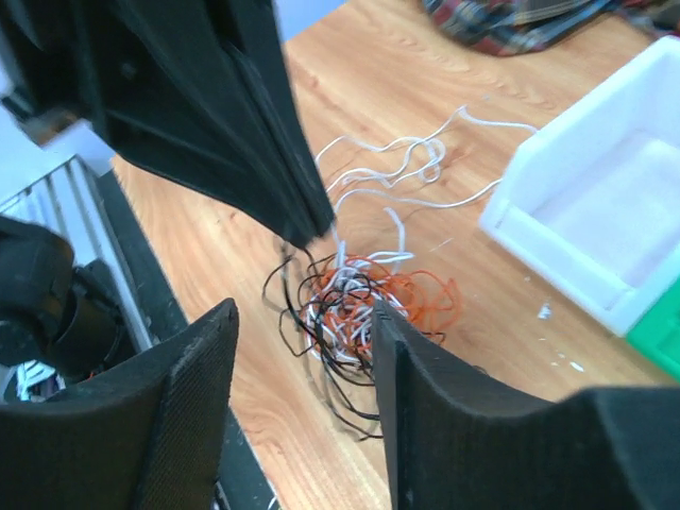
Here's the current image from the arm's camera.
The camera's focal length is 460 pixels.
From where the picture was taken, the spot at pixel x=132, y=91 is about 5.4 inches away.
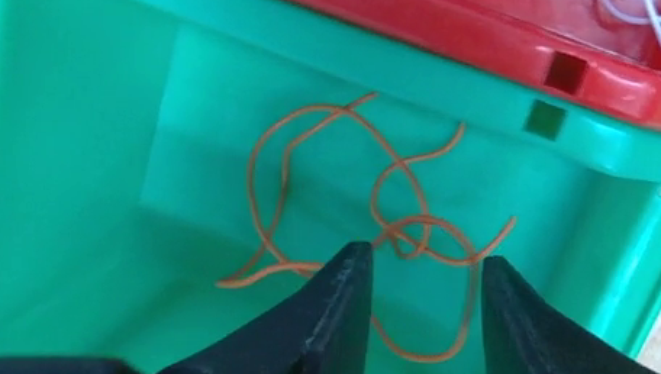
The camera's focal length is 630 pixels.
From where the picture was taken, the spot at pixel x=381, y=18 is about 4.6 inches away.
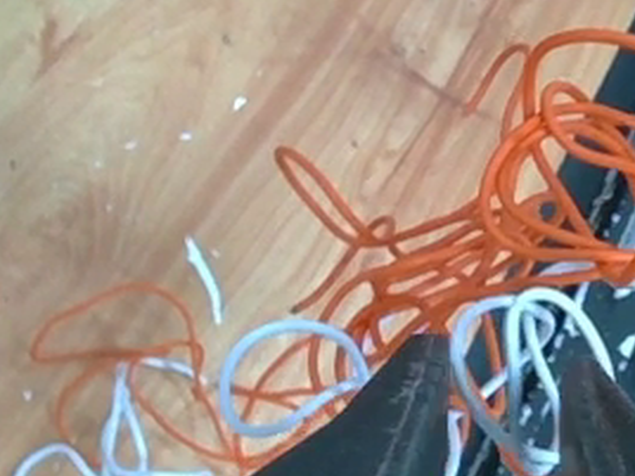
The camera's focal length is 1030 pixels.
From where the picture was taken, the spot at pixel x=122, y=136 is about 15.5 inches away.
